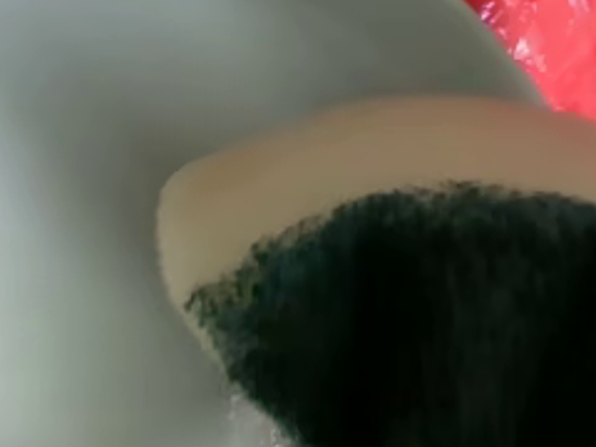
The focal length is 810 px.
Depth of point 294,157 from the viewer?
77 millimetres
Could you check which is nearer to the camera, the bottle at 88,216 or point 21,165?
Can't see any bottle
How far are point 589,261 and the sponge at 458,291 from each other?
12 millimetres
